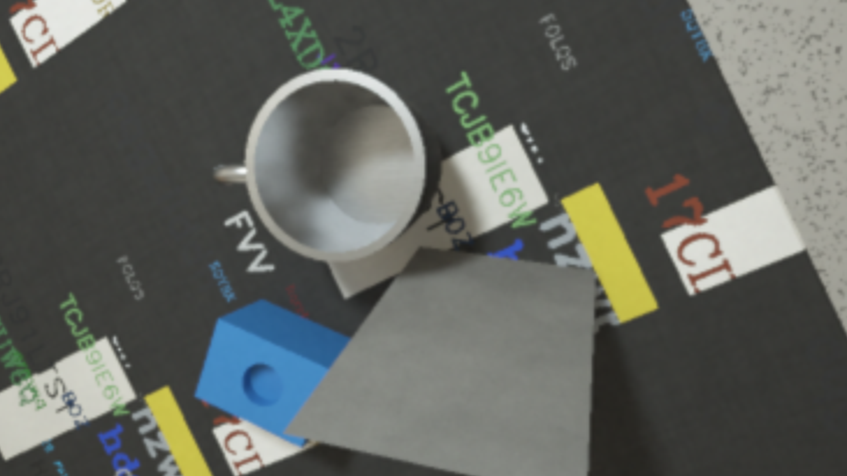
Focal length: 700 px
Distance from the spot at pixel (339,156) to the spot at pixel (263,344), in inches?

4.5 inches

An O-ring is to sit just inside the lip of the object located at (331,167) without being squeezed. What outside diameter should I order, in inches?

3.1 inches

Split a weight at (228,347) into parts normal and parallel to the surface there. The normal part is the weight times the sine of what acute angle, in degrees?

90°

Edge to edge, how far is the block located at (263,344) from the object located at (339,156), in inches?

2.3 inches

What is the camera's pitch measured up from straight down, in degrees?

14°

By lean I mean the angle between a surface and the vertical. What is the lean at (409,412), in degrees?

12°

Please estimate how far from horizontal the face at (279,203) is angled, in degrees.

87°

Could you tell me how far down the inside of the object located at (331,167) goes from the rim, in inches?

2.9 inches

